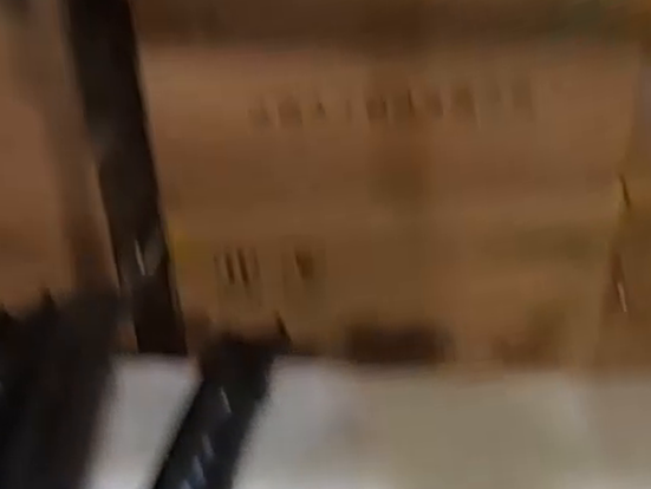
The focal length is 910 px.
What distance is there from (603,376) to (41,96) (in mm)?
839

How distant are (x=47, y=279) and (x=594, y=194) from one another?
82.2cm

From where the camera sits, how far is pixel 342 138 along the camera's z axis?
109.1cm

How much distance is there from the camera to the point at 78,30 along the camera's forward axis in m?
1.23

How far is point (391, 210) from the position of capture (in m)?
1.15

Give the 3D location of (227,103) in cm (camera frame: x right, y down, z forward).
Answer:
(-11.3, -15.9, 106.0)

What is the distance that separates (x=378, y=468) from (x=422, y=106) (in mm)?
605

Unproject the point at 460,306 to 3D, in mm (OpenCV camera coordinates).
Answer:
(174, 82, 1195)

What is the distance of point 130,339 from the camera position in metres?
1.43

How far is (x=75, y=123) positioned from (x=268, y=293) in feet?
1.20

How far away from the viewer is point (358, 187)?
1.13 meters

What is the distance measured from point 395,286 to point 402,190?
0.13m

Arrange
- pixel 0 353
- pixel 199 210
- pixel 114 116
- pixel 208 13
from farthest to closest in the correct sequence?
pixel 114 116 → pixel 199 210 → pixel 208 13 → pixel 0 353

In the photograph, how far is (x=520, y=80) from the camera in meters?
1.07

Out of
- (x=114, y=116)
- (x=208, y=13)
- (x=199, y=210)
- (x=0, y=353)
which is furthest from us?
(x=114, y=116)

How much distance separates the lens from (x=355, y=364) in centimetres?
121.2

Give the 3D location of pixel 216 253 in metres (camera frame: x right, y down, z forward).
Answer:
(-0.136, 0.012, 1.141)

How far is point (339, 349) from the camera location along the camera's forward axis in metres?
1.21

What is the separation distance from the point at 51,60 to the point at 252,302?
0.41 m

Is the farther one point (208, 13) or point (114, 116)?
point (114, 116)

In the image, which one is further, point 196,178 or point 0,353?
point 196,178

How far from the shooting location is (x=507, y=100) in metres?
1.08

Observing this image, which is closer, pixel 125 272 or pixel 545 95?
pixel 545 95
